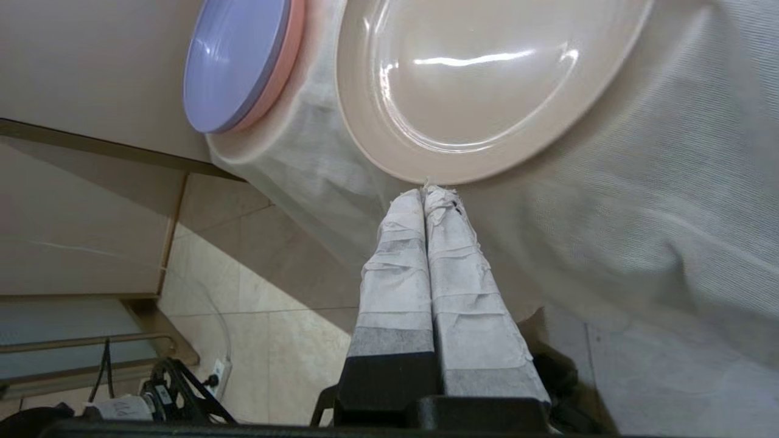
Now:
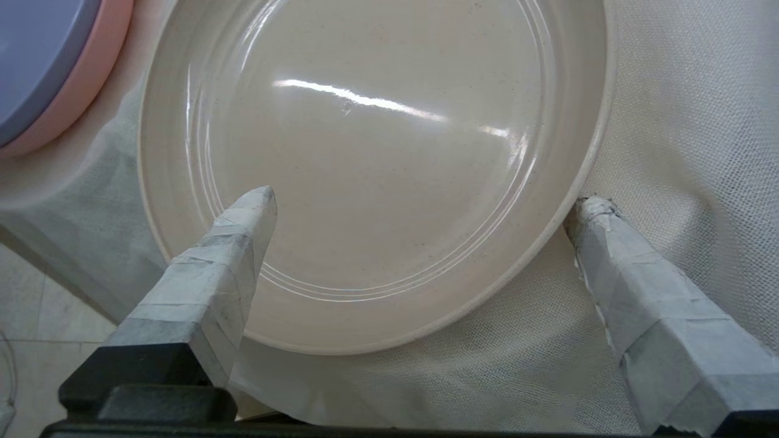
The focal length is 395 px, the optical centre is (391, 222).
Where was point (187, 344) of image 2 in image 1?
on the gripper
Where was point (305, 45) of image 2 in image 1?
out of view
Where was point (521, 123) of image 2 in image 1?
out of view
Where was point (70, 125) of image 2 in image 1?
[276, 98]
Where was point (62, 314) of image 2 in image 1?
[253, 291]
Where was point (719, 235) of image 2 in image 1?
[729, 28]
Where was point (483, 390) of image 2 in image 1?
[565, 187]
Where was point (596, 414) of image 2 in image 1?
[653, 188]
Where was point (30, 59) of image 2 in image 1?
[247, 66]
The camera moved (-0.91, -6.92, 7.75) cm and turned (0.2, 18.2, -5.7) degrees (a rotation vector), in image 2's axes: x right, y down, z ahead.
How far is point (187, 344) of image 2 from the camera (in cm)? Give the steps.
Match in image 1: it moves with the camera, so can't triangulate
Estimated depth ≈ 7.2 cm
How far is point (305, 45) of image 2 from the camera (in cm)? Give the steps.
Match in image 1: out of view, so can't triangulate
Estimated depth ≈ 15.9 cm
